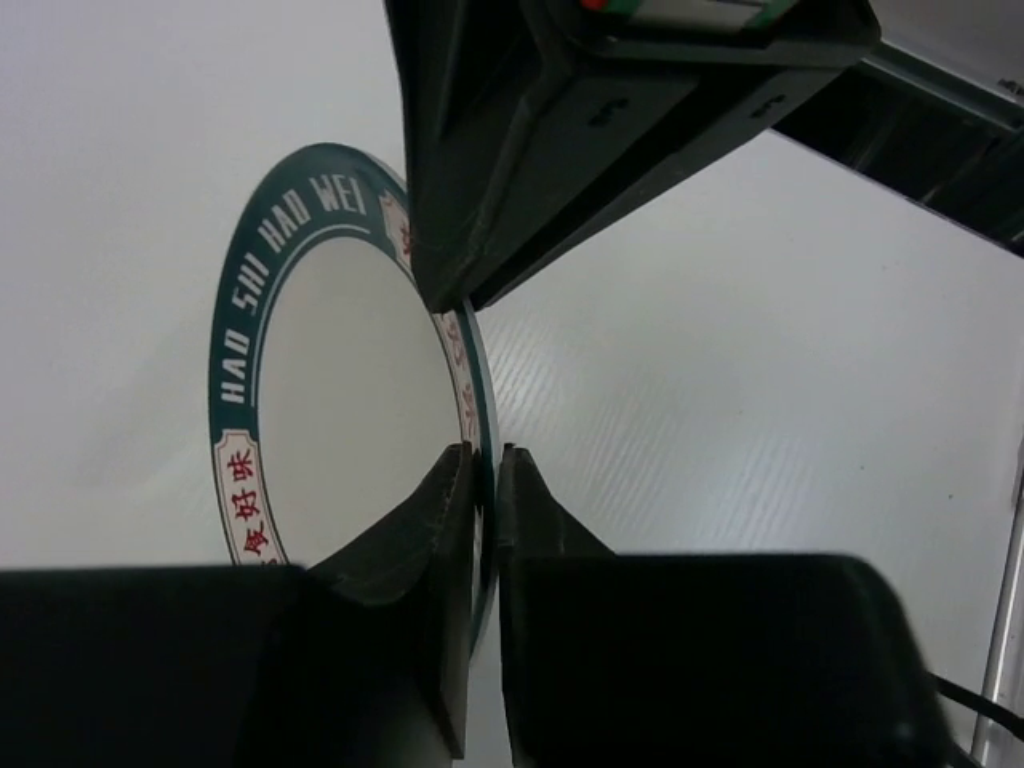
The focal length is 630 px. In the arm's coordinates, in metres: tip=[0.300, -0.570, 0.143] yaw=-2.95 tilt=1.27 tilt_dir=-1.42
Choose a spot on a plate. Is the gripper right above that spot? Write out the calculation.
Plate: at (343, 388)
Where the gripper would land: (462, 542)
Gap right in the picture ≈ -0.044 m
Gap up in the picture ≈ 0.038 m
Picture right, in the arm's axes = (cos(yaw), sin(yaw)) = (cos(-2.95), sin(-2.95)) = (-0.982, -0.190)
Picture up, in the arm's axes = (-sin(yaw), cos(yaw)) = (0.190, -0.982)
Move = gap right × picture right + gap up × picture up = -0.044 × (-0.982, -0.190) + 0.038 × (0.190, -0.982) = (0.050, -0.029) m
Goal = tip + move = (0.300, -0.570) + (0.050, -0.029) = (0.350, -0.599) m
Distance to move = √(0.050² + (-0.029)²) = 0.058 m
Lined up (within 0.02 m)? 0.058 ≥ 0.02, so no
